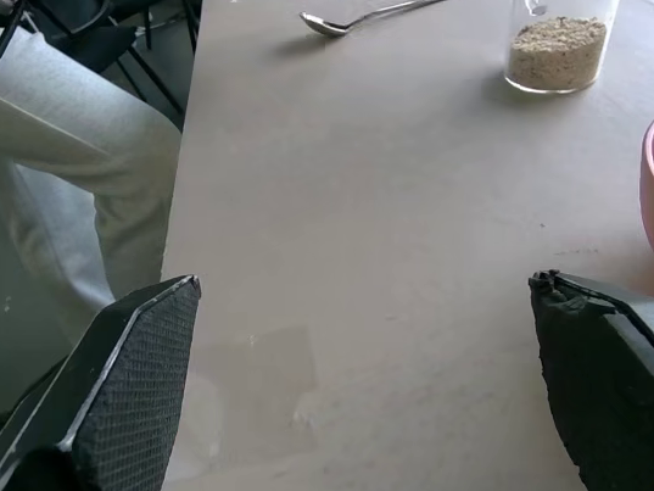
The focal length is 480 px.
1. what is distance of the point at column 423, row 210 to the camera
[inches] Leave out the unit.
10
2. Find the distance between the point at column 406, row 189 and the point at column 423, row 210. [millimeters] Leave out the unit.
21
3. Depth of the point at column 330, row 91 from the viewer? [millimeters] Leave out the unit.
373
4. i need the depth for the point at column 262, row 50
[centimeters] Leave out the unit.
45
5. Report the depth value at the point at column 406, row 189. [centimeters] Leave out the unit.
28
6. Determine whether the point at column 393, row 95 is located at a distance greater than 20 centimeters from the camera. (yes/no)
Yes.
